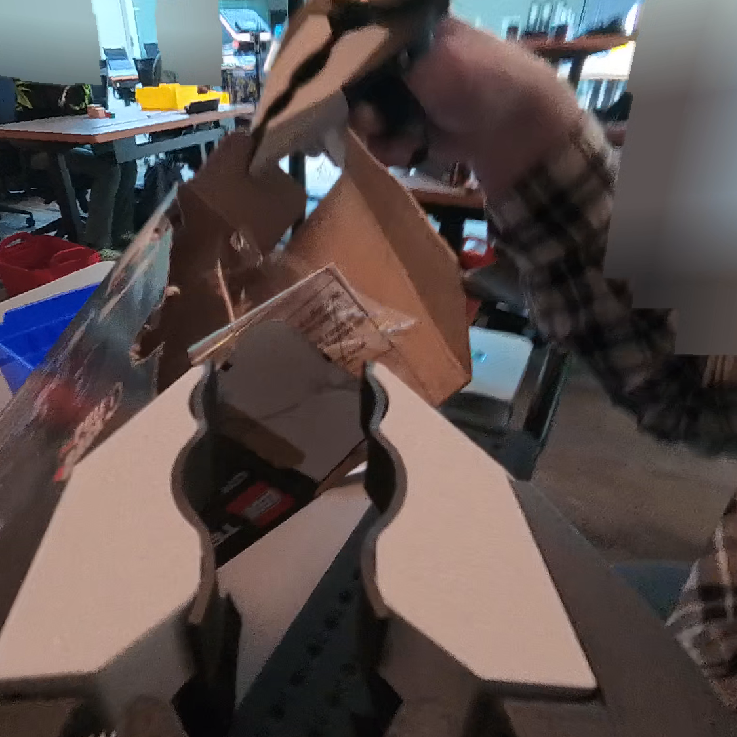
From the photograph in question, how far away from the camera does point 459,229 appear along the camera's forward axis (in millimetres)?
1792

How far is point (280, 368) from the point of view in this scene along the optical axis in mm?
174

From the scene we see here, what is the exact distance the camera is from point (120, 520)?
7.7cm

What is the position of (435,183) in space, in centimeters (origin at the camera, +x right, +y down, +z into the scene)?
(19.3, -57.0, 180.6)

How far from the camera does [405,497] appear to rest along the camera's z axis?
8.9cm

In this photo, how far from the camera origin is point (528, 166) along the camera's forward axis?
0.374 meters

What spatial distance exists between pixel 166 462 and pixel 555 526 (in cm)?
6.7

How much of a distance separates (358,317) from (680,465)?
1754 mm

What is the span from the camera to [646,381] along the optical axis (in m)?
0.427

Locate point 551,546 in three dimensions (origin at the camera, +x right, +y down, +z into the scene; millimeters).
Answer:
(27, 27, 82)

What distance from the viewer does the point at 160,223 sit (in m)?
0.260

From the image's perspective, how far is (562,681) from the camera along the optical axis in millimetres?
62

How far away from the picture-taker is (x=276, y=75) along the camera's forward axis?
0.317 metres

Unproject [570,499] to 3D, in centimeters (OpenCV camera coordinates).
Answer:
(54.1, 37.2, 151.9)
